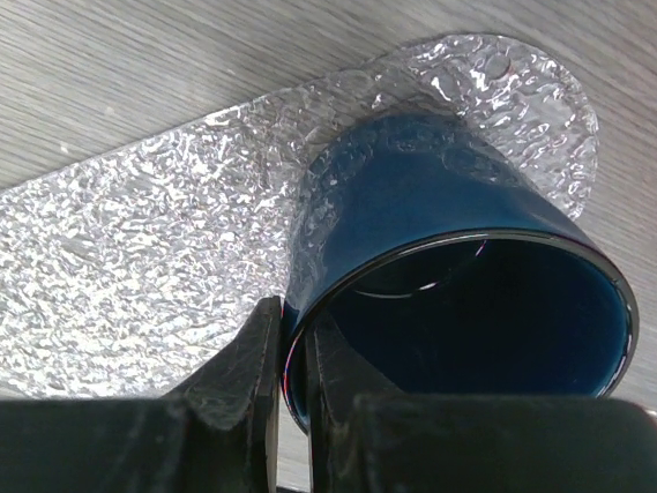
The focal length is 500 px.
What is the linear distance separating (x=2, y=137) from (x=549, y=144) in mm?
201

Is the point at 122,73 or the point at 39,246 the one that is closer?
the point at 122,73

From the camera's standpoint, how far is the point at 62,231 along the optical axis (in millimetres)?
194

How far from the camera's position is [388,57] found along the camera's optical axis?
16.9 centimetres

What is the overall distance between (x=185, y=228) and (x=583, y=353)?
0.482ft

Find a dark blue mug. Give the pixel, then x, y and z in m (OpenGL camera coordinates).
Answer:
(457, 264), at (0.050, -0.007, -0.196)

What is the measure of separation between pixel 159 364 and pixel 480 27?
0.20 m

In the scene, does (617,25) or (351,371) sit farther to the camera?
(617,25)

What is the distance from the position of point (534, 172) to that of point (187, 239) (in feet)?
0.46

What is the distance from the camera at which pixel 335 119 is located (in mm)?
179

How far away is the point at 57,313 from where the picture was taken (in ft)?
0.71

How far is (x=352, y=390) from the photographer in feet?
0.27

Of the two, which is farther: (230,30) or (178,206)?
(178,206)

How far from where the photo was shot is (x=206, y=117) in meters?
0.17

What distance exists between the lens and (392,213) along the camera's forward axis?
0.402ft

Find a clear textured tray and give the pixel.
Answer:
(99, 276)

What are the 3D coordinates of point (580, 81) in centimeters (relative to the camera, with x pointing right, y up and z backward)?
(8.9, 5.9, -18.3)

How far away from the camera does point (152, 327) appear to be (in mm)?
228

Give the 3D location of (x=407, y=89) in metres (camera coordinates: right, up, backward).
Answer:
(0.027, 0.054, -0.175)
